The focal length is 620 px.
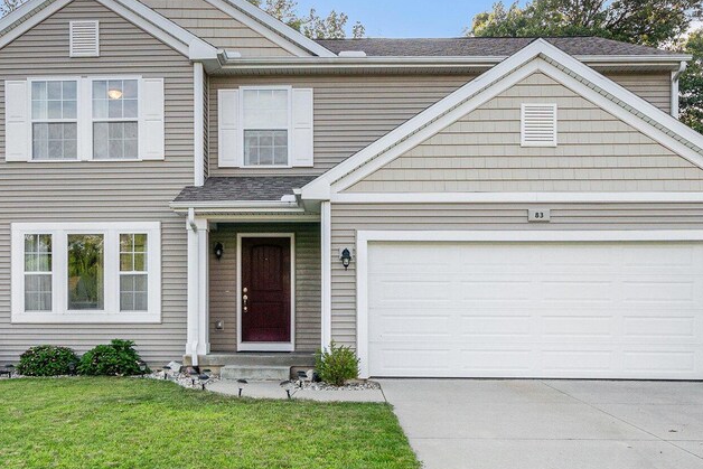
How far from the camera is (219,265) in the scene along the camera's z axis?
11.1 meters

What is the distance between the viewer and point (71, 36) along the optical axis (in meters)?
10.5

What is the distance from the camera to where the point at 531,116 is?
9.32 metres

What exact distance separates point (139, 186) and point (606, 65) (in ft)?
28.6

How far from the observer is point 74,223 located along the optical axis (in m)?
10.4

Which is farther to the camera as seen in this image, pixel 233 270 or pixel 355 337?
pixel 233 270

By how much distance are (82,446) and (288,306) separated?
619cm

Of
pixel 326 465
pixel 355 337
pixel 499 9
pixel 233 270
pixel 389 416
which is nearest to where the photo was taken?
pixel 326 465

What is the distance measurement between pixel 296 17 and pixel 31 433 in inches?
893

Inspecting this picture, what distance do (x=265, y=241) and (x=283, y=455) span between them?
6625 mm

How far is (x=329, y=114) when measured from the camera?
37.8ft

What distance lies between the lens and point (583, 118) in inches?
366

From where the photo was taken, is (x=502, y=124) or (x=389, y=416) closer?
(x=389, y=416)

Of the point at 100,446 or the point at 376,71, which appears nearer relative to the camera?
the point at 100,446

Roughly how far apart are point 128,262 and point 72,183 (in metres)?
1.70

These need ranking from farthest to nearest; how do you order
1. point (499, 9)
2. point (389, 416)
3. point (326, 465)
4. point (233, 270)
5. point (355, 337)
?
point (499, 9) → point (233, 270) → point (355, 337) → point (389, 416) → point (326, 465)

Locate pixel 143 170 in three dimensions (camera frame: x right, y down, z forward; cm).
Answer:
(-358, -110, 1050)

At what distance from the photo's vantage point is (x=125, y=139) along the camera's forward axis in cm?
1056

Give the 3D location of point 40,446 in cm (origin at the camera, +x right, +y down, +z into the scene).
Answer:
(-262, 178, 510)

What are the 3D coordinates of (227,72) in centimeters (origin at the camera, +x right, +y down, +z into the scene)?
(-228, -297, 1127)

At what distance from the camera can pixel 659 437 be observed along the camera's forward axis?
19.7ft

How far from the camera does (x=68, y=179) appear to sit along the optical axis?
10462mm

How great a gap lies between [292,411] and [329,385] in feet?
6.34
